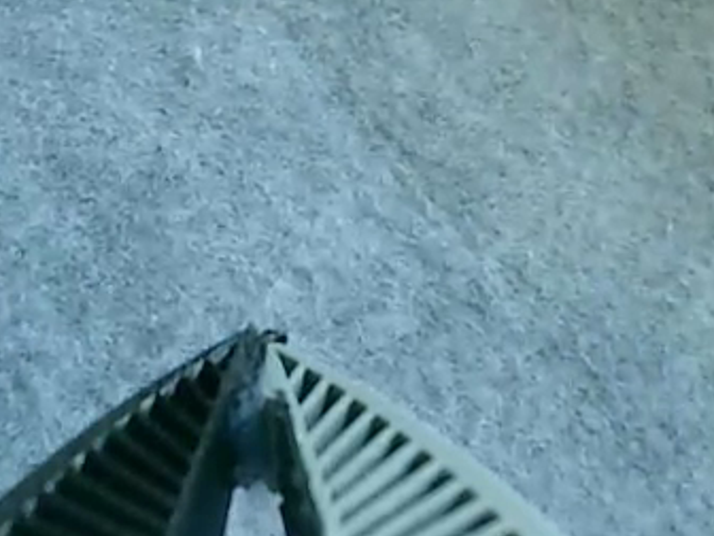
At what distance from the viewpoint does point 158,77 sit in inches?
8.81

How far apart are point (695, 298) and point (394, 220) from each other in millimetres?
88

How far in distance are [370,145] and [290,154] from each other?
0.022m

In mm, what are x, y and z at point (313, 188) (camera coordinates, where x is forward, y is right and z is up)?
(228, -10, 19)

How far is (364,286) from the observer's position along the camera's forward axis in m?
0.222

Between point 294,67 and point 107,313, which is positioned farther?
point 294,67

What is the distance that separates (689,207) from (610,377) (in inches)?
2.59

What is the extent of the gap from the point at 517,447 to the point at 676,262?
79mm

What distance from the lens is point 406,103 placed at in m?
0.251

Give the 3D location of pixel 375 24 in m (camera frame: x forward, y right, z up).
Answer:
(0.258, 0.005, 0.066)

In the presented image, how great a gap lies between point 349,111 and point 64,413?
10.4 centimetres

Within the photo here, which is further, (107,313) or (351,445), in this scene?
(107,313)

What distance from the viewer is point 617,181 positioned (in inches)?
10.57

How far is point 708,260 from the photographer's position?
0.269 meters

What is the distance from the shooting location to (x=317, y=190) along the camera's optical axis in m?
0.228

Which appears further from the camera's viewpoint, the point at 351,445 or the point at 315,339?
the point at 315,339

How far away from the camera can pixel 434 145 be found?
24.8cm

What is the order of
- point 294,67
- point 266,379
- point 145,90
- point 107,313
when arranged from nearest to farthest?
point 266,379 → point 107,313 → point 145,90 → point 294,67

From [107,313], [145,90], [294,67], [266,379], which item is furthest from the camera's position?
[294,67]

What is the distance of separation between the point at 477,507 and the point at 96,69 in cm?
15.8

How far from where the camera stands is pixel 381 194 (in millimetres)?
235

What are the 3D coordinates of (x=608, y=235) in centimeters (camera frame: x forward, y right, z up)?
(25.8, 6.7, 0.9)

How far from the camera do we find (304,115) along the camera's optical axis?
23.6 centimetres
